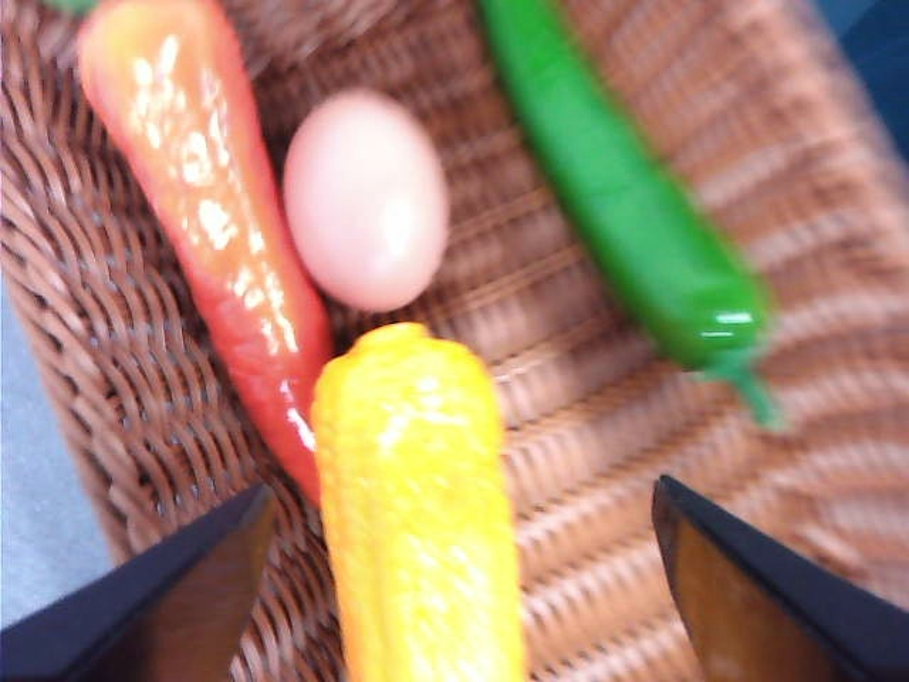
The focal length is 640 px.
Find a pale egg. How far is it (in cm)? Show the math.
Location: (367, 199)
Edge pixels: (340, 94), (394, 309)
Size in pixels = sqrt((394 - 340)^2 + (309 - 94)^2) = 222 px
Actual size ≈ 5.9 cm
Distance from the camera = focal length * actual size / size in pixels = 640 * 5.9 / 222 = 17.0 cm
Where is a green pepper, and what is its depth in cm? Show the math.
Location: (624, 215)
Edge pixels: (585, 244), (674, 178)
Size in pixels = sqrt((674 - 585)^2 + (244 - 178)^2) = 111 px
Actual size ≈ 2.9 cm
Distance from the camera = focal length * actual size / size in pixels = 640 * 2.9 / 111 = 16.7 cm
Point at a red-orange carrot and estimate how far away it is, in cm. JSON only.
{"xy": [213, 242], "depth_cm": 16.4}
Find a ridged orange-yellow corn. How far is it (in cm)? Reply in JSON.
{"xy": [414, 512], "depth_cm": 14.3}
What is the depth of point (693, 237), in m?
0.168
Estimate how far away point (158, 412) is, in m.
0.156
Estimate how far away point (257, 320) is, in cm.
16.9
